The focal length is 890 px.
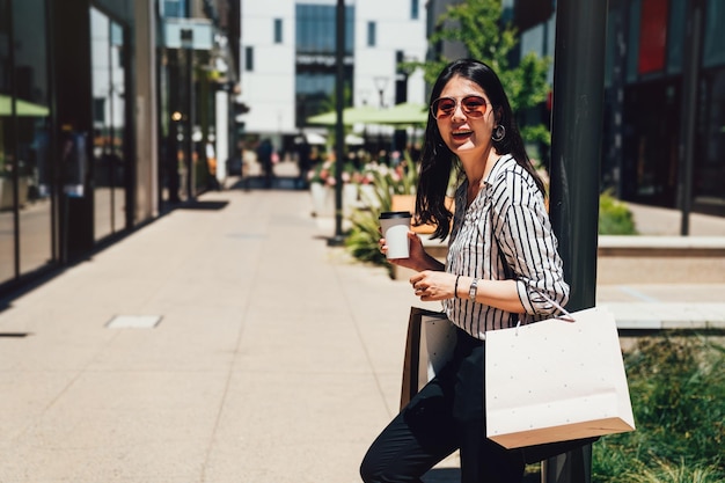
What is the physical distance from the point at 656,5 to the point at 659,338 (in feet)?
80.9

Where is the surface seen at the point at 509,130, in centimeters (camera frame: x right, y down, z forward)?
(45, -34, 277)

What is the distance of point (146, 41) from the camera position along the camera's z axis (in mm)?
19938

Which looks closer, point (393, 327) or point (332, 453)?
point (332, 453)

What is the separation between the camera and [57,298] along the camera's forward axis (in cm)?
943

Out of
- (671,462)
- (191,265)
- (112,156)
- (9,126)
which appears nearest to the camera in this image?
(671,462)

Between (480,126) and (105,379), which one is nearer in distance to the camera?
(480,126)

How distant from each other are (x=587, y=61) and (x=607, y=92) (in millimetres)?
29540

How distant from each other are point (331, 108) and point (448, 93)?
70.7 meters

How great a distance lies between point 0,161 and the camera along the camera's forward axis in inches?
372

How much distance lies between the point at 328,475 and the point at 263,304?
498cm

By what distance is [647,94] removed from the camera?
29.3 metres

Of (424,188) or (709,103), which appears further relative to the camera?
(709,103)

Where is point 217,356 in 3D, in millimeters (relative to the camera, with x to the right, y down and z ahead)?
(-1116, 880, 6855)

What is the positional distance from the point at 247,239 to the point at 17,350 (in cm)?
893

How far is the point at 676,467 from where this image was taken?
13.4ft

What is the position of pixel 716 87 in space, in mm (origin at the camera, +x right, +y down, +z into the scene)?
(9334, -4064, 23562)

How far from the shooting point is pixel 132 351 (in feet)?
22.9

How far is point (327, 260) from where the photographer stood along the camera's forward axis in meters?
13.0

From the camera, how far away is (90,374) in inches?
245

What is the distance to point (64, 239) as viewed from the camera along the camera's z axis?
11.9 meters

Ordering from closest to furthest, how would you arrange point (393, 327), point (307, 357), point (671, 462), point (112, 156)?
1. point (671, 462)
2. point (307, 357)
3. point (393, 327)
4. point (112, 156)

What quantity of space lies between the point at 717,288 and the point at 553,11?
78.3ft
